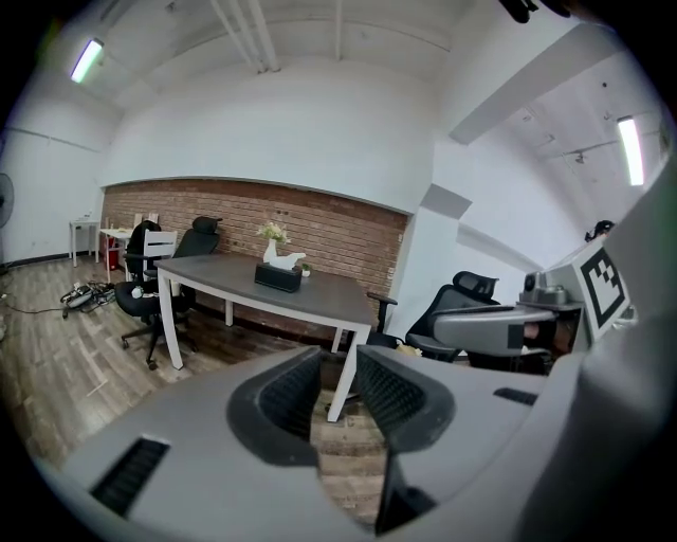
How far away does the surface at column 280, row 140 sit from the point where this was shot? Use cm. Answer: I'd say 109.3 centimetres.
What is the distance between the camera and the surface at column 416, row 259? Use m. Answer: I'd estimate 1.222 metres.
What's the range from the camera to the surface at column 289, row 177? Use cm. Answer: Looks like 115.6 centimetres.
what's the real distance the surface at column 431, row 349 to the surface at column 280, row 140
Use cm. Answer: roughly 175.0 centimetres
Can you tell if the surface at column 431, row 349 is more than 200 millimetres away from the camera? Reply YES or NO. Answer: YES.
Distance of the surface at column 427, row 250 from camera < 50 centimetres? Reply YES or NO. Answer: NO.
